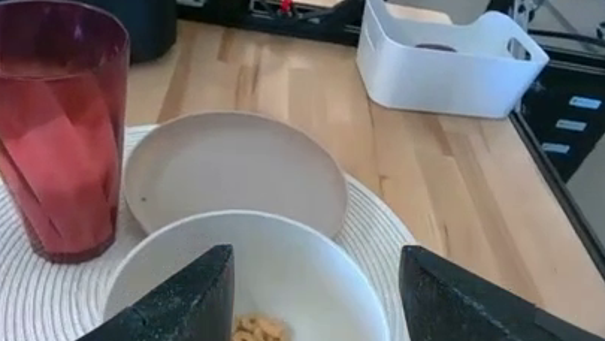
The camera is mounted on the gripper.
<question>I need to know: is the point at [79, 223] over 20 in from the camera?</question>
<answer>No</answer>
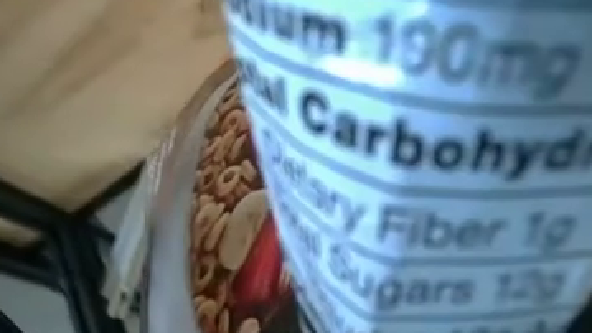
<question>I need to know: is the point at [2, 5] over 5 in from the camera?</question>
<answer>Yes</answer>
